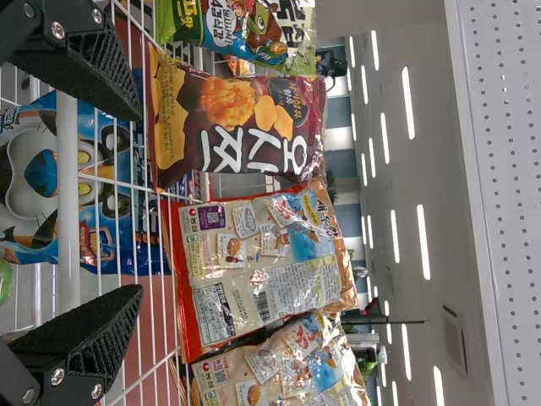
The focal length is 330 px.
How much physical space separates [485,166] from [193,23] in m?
0.37

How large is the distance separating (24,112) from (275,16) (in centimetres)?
33.6

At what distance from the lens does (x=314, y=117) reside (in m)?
0.44

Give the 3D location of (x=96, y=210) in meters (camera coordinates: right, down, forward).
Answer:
(-0.209, 0.011, 0.390)

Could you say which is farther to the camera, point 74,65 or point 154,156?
point 154,156

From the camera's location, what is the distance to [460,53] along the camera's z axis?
1.285ft

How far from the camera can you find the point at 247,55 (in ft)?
1.38

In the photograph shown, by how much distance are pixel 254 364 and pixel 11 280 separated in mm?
318

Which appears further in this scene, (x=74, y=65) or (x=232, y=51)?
(x=232, y=51)

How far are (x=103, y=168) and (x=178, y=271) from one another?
0.547ft

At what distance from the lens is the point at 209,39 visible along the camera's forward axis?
1.243 feet

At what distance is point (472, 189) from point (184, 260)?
1.105 feet

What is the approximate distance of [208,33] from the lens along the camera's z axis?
0.37m

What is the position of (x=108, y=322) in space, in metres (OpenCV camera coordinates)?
(-0.058, 0.042, 0.115)

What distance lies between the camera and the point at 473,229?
15.14 inches

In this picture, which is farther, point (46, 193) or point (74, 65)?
point (46, 193)

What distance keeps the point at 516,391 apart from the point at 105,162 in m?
0.55

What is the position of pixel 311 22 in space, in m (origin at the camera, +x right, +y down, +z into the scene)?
(0.053, -0.256, 0.473)

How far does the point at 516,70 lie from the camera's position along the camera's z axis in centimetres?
38.4

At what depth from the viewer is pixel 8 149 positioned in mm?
409

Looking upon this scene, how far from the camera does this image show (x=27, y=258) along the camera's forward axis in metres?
0.40
